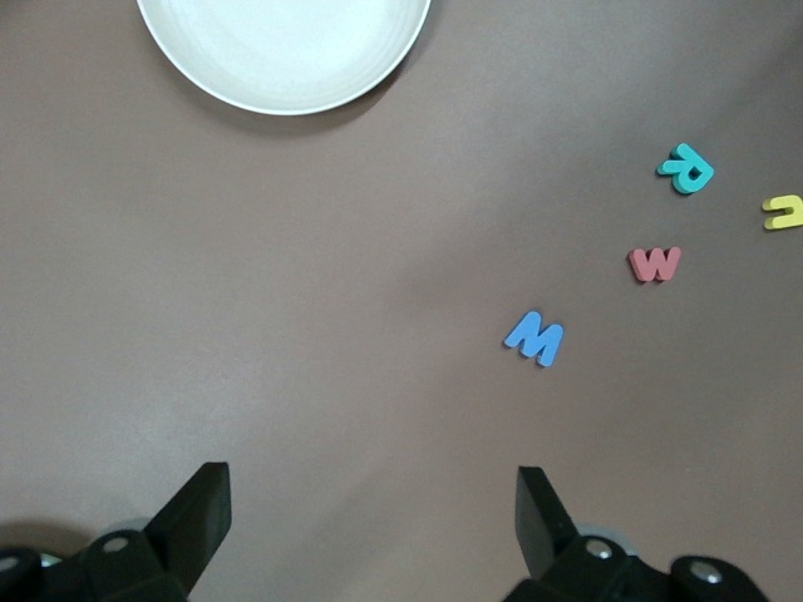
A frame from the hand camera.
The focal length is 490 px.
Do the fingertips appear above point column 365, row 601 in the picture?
Yes.

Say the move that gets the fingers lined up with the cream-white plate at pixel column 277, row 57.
Left by 3.2 inches and up by 8.8 inches.

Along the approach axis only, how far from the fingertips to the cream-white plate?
7.8 inches.

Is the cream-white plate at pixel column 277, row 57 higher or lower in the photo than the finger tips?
Higher.

